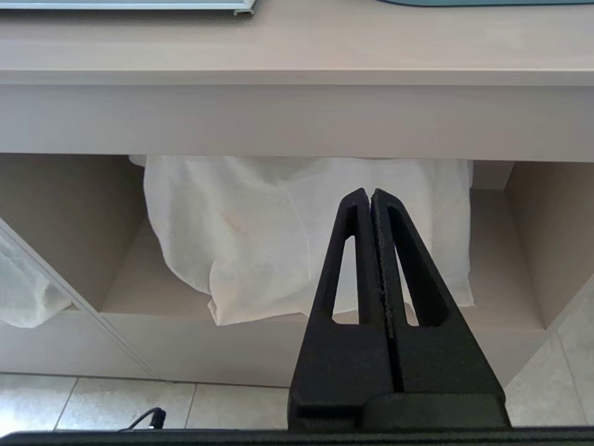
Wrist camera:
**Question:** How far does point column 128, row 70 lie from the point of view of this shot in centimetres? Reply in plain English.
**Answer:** Along the camera's viewing axis, point column 128, row 70 is 36.1 cm out.

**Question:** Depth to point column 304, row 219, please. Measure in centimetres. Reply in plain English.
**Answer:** From where the picture was taken, point column 304, row 219 is about 62.9 cm away.

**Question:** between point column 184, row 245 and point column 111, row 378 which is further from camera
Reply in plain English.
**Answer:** Of point column 184, row 245 and point column 111, row 378, the camera is farther from point column 111, row 378.

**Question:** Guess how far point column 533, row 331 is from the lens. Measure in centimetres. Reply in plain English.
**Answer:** The range from the camera to point column 533, row 331 is 67.0 cm.

